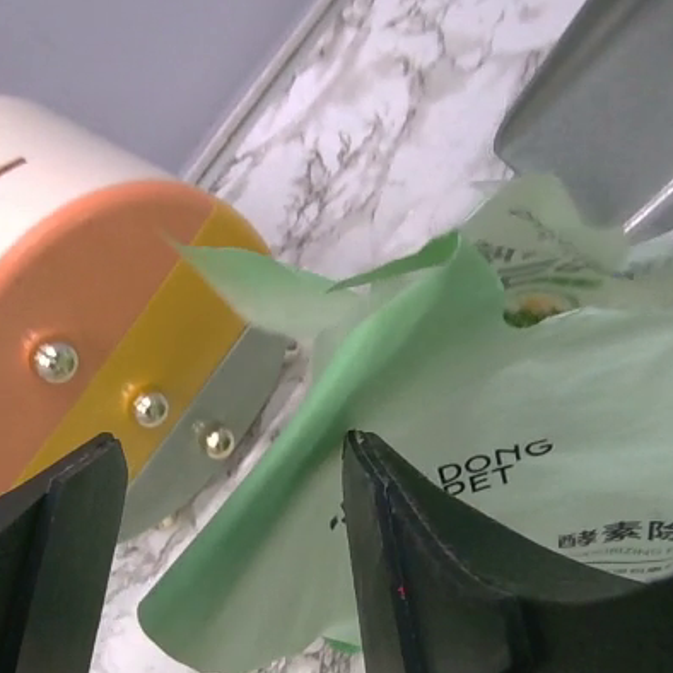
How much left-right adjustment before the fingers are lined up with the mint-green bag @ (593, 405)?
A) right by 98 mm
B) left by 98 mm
A)
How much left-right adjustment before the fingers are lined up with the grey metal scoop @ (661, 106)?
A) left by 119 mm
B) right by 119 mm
B)
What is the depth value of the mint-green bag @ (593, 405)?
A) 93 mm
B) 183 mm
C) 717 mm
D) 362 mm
B)
